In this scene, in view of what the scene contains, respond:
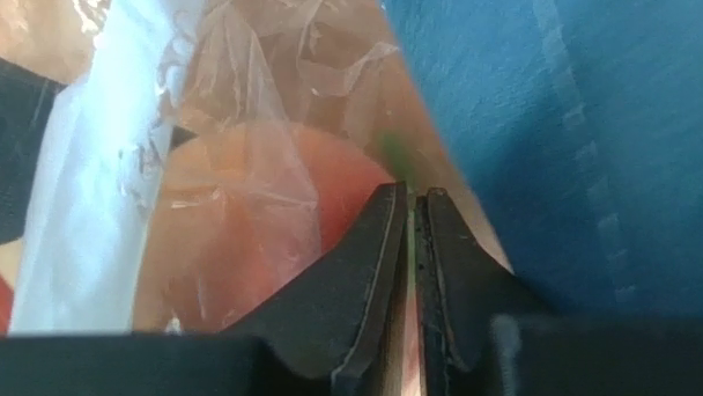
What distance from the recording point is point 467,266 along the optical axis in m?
0.098

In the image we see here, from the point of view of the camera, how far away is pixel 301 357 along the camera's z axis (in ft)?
0.240

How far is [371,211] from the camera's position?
12.6cm

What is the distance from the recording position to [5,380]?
0.036m

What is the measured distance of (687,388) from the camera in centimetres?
3.2

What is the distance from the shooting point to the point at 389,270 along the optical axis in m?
0.103

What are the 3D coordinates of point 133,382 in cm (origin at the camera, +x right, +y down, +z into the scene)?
(-1.0, 0.8, 3.5)

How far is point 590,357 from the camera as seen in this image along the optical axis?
1.32 inches

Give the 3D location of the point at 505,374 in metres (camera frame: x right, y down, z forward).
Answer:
(0.007, 0.008, 0.035)

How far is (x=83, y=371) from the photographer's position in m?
0.035

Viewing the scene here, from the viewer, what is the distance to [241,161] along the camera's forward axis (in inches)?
6.56
